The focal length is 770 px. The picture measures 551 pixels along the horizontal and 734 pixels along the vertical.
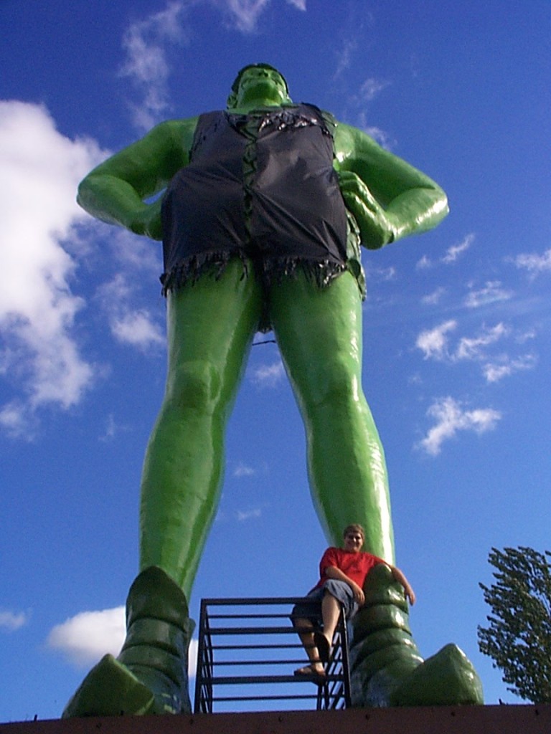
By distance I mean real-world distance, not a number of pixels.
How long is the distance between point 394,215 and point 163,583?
2.62 m

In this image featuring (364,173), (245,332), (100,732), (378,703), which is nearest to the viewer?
(100,732)

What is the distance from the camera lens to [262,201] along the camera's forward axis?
393 cm

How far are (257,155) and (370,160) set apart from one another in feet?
3.27

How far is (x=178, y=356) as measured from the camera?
3586 millimetres

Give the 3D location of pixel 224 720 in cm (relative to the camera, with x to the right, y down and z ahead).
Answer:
(-13, 87, 188)

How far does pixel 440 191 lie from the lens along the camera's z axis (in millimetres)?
4762

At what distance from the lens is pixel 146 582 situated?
2.61 metres

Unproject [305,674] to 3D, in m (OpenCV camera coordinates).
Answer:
(0.10, 1.01, 2.52)

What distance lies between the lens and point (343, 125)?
4.97 metres

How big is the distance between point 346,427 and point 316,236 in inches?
43.9

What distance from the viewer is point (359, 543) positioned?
2902 mm

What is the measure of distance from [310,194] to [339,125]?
116 centimetres

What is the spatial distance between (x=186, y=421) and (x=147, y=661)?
43.4 inches

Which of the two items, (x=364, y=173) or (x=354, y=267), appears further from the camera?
(x=364, y=173)

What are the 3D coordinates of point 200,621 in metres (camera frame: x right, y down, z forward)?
(-0.25, 0.86, 2.58)

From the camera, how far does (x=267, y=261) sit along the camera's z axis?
3873mm

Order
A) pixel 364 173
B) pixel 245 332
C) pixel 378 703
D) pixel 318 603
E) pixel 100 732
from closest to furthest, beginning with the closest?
1. pixel 100 732
2. pixel 378 703
3. pixel 318 603
4. pixel 245 332
5. pixel 364 173

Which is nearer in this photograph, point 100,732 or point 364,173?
point 100,732

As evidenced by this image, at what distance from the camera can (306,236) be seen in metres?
3.88

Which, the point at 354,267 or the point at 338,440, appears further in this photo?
the point at 354,267

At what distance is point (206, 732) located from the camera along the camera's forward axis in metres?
1.86

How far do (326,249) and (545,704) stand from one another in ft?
8.15
